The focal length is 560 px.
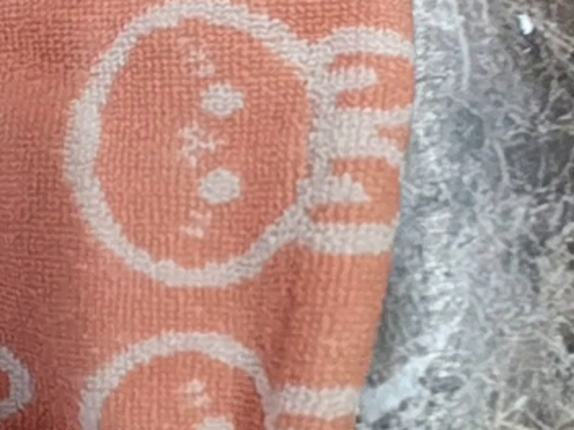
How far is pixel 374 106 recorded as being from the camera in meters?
0.09

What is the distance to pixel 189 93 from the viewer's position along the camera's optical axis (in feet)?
0.31

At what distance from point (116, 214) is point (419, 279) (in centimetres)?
6.3

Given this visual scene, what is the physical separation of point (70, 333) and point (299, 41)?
0.07 meters

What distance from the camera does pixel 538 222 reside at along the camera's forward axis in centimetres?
11.8

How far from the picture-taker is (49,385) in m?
0.09

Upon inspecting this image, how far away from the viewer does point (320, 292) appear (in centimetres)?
8.9

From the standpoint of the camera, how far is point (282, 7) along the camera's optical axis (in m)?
0.09

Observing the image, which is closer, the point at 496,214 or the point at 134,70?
the point at 134,70

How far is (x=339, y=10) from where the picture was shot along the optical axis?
0.09 metres

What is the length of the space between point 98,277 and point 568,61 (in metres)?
0.12

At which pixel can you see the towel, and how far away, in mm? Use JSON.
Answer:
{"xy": [88, 259], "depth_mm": 93}

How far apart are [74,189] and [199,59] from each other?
32 mm

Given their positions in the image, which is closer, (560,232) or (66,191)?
(66,191)

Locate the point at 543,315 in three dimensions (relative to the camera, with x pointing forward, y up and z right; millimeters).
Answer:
(117, -22, 58)

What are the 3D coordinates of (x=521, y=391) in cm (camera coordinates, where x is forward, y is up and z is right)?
(11.5, -3.9, 5.3)

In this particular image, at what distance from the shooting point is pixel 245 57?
9.3 centimetres
